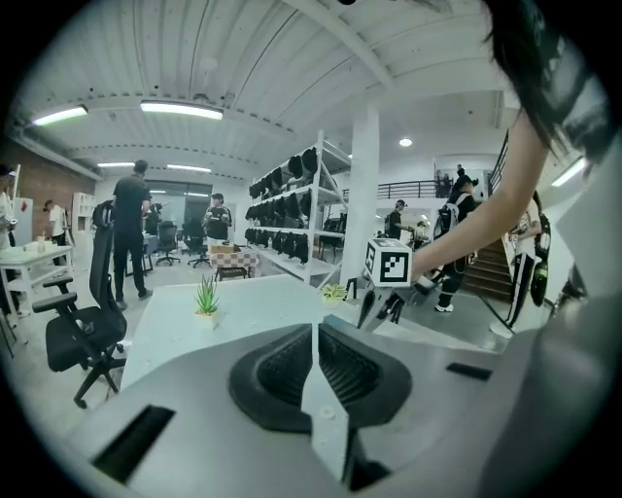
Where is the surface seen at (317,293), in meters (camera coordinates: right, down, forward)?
(0.024, 0.189, 0.608)

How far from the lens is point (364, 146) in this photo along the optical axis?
1.377 meters

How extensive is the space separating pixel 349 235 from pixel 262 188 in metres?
1.646

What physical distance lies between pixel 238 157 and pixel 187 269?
129.16 inches

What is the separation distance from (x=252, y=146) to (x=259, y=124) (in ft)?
3.657

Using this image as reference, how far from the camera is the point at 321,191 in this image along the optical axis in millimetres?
1400

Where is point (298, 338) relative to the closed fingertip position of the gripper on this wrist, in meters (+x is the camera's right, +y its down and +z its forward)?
(-0.016, 0.003, -0.026)

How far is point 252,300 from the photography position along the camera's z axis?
0.480 meters

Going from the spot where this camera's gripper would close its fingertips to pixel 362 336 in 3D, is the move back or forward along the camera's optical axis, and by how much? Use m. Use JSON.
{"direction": "back", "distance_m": 0.031}

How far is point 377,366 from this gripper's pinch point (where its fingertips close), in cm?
6.4

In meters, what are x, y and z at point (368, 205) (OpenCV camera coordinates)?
(0.600, -0.456, 1.446)

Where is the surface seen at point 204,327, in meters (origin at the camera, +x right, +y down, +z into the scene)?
(-0.262, 0.192, 0.286)

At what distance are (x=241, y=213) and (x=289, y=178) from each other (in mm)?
3763

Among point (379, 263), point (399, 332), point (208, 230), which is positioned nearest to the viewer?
point (379, 263)

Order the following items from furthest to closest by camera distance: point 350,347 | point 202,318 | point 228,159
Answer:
point 228,159
point 202,318
point 350,347

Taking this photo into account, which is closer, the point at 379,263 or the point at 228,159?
the point at 379,263

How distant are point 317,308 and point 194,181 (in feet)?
19.377

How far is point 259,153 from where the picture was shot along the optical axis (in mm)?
3319

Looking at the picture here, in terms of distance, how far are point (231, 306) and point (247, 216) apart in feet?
8.765

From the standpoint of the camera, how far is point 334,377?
0.262 feet

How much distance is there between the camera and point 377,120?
1.381 metres

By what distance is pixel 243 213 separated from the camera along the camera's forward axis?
4.919 meters

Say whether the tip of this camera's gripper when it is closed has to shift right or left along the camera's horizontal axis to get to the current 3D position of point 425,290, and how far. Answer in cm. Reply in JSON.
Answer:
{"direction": "right", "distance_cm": 21.7}

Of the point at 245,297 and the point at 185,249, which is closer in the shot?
the point at 245,297

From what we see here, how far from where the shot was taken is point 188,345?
0.731 ft

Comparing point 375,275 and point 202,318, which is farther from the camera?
point 202,318

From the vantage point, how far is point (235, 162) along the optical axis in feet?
12.563
